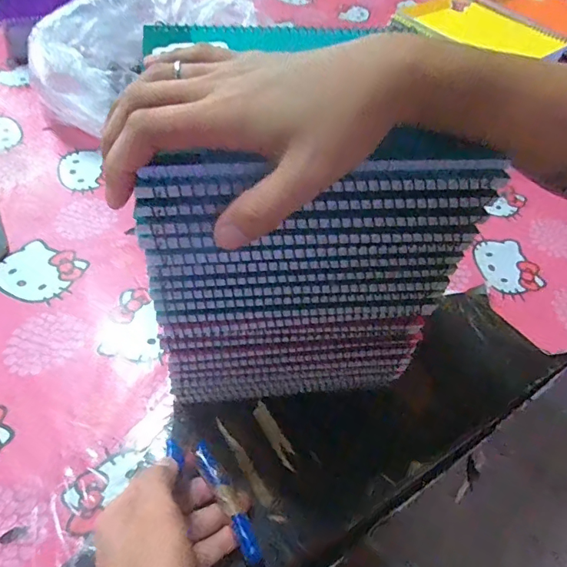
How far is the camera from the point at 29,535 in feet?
1.058

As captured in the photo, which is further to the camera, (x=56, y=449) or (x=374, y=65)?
(x=56, y=449)

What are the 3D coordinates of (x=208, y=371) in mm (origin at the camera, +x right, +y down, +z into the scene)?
(-58, 68, 349)

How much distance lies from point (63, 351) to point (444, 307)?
384 mm

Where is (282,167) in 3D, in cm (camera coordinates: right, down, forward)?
(-0.1, -5.2, 20.2)

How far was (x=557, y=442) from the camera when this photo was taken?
4.366 feet

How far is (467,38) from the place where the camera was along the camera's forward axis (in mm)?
716

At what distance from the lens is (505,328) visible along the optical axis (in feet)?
1.555

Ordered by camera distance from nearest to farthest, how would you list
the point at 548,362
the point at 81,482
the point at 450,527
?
the point at 81,482 → the point at 548,362 → the point at 450,527

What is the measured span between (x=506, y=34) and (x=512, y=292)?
41.0 cm

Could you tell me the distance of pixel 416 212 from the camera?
0.251m

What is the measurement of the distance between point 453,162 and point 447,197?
19mm

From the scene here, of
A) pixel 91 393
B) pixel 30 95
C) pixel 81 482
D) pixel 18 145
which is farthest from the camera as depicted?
pixel 30 95

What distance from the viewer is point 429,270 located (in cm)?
29.3

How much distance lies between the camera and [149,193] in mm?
215

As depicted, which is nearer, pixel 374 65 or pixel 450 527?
pixel 374 65

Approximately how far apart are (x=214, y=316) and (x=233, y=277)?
0.040m

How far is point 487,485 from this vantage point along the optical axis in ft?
4.298

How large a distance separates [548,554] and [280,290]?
1.359 m

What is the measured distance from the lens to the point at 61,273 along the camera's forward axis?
467 millimetres

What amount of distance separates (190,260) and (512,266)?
42.3 centimetres

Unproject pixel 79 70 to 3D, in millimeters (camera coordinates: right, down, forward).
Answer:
(-239, -250, 526)

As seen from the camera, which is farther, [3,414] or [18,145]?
[18,145]
